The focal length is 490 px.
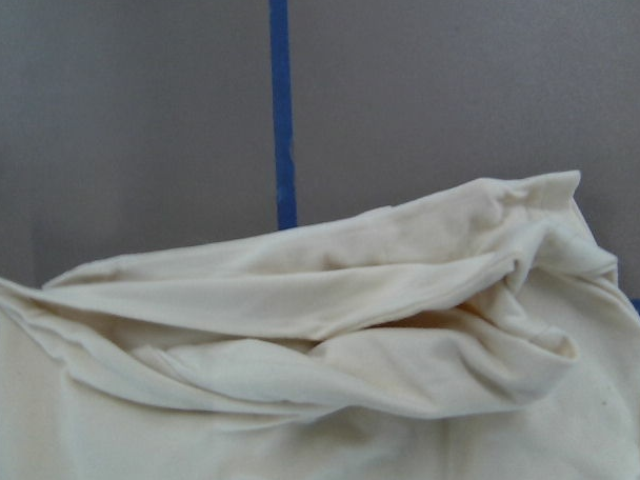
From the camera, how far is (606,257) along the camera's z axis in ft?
0.648

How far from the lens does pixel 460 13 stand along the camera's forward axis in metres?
0.237

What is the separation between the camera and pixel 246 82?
0.258 m

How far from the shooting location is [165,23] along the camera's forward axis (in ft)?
0.895

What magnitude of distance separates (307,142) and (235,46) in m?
0.069

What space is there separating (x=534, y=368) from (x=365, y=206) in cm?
10.2

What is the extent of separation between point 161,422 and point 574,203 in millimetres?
203

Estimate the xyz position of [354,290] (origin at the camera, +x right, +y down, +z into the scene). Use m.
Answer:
(0.014, 0.021, 0.206)

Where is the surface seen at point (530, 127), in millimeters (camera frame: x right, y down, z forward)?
(96, -51, 224)

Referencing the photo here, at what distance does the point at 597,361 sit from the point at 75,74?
0.308 meters

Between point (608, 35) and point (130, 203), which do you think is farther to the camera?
point (130, 203)

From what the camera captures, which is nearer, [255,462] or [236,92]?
[255,462]

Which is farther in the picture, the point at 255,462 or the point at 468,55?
the point at 468,55

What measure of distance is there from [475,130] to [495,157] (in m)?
0.016

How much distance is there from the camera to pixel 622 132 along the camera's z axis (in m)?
0.215

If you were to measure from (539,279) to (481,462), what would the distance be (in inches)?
3.22

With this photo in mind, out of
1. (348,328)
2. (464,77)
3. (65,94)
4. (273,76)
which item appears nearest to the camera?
(348,328)

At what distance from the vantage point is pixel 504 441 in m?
0.206

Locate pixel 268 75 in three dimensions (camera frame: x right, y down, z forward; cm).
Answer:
(-2.7, -8.7, 25.6)

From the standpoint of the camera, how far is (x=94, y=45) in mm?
281

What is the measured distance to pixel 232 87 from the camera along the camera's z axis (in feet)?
0.852

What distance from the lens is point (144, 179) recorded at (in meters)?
0.265

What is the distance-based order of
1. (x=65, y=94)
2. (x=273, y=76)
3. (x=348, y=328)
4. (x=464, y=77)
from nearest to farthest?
(x=348, y=328), (x=464, y=77), (x=273, y=76), (x=65, y=94)
